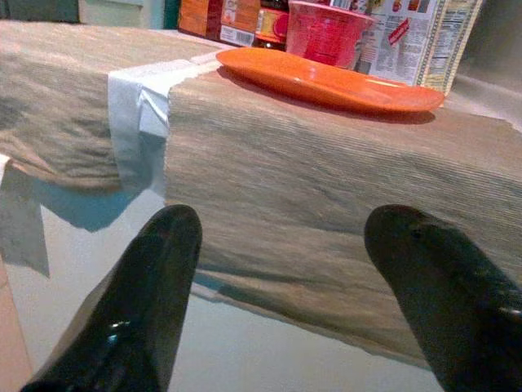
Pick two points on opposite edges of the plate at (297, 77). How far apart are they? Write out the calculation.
Physical span ≈ 19.0 cm
Edge pixels: (217, 57), (428, 110)
Span in pixels = √((428 - 217)² + (110 - 57)²) = 218 px
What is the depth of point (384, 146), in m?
0.207
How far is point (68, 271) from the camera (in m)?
0.357
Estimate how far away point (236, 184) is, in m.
0.229
